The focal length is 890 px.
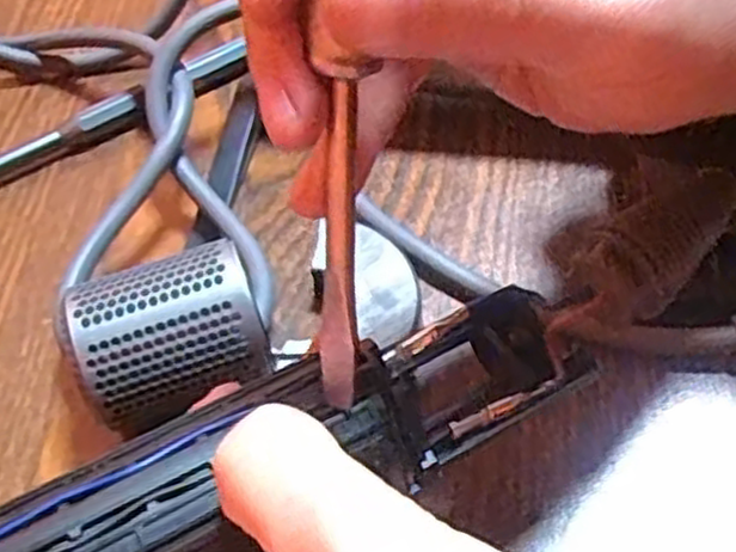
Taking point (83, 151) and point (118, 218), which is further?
point (83, 151)

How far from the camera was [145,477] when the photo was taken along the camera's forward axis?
5.96 inches

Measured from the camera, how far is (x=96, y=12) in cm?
36.0

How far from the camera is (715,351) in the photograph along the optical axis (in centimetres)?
22.6

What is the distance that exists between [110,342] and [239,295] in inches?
1.26

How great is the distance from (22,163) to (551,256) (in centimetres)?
17.9

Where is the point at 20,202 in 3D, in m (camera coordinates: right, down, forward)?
(-0.114, -0.024, 0.295)

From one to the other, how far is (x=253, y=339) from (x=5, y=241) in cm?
11.2

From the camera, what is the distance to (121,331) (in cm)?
21.2

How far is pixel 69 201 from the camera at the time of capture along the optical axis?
293 millimetres

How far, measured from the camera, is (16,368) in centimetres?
25.2

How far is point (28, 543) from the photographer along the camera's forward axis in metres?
0.143

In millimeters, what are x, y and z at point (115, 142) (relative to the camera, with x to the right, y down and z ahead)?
(-88, -46, 311)

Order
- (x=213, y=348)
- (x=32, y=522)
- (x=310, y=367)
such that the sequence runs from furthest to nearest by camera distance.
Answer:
(x=213, y=348) > (x=310, y=367) > (x=32, y=522)

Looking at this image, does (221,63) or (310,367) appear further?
(221,63)

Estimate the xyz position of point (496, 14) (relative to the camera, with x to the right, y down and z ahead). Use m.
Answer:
(0.019, -0.038, 0.128)

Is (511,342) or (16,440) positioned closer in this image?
(511,342)

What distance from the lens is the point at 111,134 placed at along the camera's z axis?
0.310 m

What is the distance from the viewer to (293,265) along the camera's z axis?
268 mm

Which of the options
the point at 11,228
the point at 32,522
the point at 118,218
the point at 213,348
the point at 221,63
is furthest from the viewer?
the point at 221,63

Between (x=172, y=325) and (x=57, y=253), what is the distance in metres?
0.083
